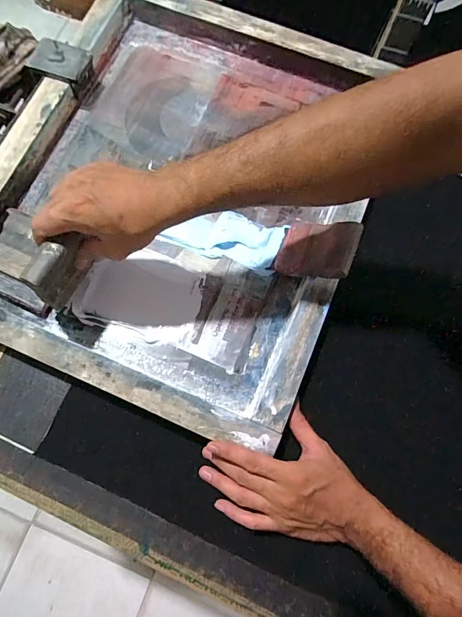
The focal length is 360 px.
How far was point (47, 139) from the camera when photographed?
0.51 m

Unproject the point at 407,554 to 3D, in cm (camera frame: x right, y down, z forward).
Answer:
(15.3, 21.9, 31.3)

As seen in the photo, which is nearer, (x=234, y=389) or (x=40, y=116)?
(x=234, y=389)

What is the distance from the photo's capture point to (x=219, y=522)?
0.38m

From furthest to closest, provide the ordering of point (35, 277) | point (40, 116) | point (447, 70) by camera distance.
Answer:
point (40, 116)
point (35, 277)
point (447, 70)

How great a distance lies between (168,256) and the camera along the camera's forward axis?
47.5cm

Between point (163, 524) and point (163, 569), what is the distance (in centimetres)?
4.3

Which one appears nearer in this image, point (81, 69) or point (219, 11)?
point (81, 69)

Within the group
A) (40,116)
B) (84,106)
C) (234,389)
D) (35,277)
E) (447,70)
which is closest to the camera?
(447,70)

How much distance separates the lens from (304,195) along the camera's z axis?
334 millimetres

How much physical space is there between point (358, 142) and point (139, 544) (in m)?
0.43

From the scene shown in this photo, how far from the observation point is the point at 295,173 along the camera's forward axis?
315 millimetres

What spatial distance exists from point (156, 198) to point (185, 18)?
413 millimetres

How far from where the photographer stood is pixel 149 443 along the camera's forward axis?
0.40 meters

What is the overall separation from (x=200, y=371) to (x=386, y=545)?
250 mm

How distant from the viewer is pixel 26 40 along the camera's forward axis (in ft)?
1.76

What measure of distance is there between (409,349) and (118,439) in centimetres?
46.5

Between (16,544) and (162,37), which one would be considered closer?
(162,37)

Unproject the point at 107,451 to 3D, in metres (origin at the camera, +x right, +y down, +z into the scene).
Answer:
(-0.147, 0.171, 0.393)

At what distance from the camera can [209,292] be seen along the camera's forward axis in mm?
466

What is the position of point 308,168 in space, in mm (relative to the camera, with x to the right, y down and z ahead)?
(59, -108, 313)

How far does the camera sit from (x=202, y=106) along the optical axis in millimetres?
564

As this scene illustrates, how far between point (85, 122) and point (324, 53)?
13.83 inches
